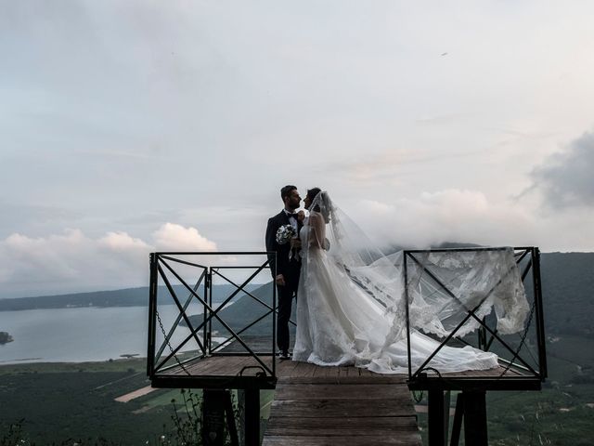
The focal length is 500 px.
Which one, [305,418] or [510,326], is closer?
[305,418]

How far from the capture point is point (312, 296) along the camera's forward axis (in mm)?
6504

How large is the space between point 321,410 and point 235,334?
1.63m

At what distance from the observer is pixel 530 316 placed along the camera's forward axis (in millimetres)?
5688

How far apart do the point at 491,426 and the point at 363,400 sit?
5697 centimetres

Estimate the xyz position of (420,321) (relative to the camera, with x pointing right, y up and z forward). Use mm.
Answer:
(1429, -1140, 5758)

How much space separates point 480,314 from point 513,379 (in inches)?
31.3

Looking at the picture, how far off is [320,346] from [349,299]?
0.71 meters

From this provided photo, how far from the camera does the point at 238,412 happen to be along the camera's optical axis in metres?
9.47

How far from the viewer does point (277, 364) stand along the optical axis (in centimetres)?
653

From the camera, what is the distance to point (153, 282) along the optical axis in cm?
595

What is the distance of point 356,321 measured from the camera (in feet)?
21.4

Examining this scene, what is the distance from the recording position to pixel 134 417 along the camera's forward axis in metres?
54.4

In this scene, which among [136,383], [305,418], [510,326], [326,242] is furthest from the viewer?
[136,383]

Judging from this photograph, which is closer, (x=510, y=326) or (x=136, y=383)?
(x=510, y=326)

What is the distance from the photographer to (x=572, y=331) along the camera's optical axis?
7881cm

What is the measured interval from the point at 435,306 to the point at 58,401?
71.9 metres

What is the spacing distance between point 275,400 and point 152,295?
198 cm

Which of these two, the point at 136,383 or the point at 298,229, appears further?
the point at 136,383

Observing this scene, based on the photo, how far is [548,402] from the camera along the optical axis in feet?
209

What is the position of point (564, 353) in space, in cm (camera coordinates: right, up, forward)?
(4066, -1980, 7581)

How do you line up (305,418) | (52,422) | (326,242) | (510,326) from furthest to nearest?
1. (52,422)
2. (326,242)
3. (510,326)
4. (305,418)

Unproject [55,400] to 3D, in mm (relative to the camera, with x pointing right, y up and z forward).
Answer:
(-32265, -23595, 66625)
